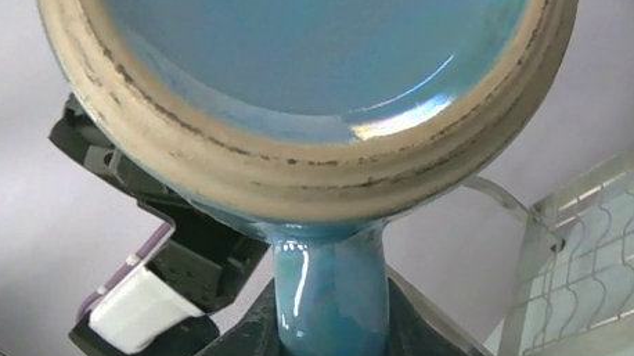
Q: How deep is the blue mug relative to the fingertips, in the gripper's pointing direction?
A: 0.6 cm
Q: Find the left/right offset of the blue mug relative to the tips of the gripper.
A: 0.4 cm to the left
